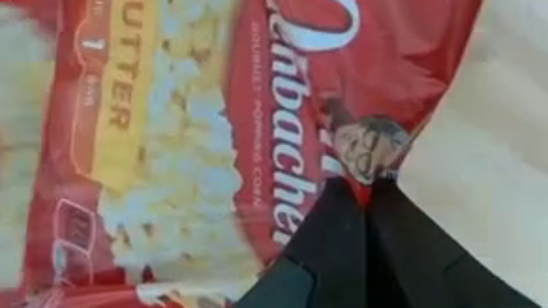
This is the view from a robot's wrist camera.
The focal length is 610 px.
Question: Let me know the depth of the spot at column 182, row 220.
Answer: 0.123 meters

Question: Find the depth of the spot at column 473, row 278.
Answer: 0.070 meters

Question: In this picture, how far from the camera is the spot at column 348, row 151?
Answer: 0.103 meters

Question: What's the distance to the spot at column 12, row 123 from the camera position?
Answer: 0.234 meters

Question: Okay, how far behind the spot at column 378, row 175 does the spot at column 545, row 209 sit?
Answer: 0.105 meters

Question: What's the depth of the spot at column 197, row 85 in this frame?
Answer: 0.120 meters

